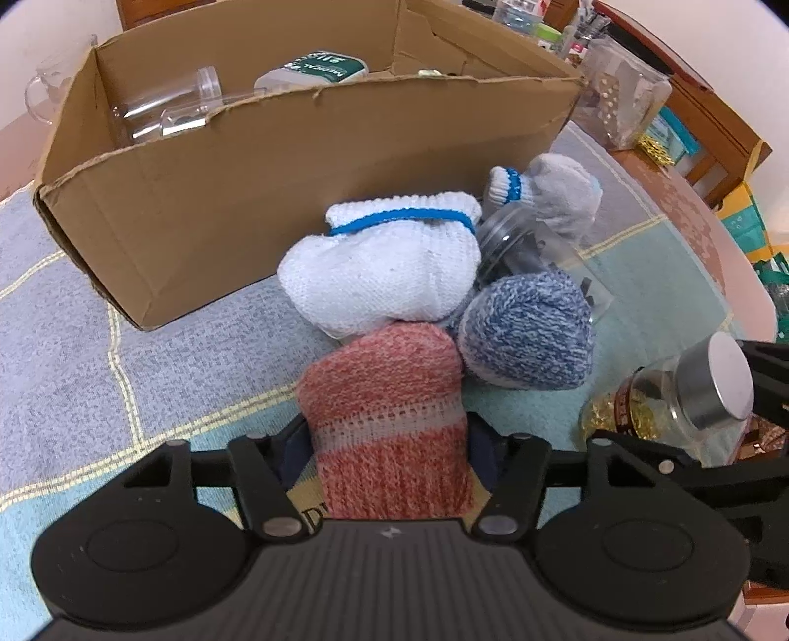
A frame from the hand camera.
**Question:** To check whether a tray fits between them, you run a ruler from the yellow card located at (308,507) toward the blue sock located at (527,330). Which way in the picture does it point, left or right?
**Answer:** right

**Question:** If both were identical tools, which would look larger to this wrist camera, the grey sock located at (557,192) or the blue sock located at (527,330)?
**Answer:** the blue sock

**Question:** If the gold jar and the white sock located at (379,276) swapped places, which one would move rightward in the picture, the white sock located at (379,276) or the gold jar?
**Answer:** the white sock

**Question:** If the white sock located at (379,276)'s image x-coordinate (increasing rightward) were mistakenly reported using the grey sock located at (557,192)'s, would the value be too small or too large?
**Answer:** too large

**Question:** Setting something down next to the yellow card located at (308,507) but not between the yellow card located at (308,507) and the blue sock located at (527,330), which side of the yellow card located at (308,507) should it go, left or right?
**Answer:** left

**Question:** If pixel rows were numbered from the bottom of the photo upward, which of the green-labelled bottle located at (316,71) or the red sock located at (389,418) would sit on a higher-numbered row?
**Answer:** the green-labelled bottle

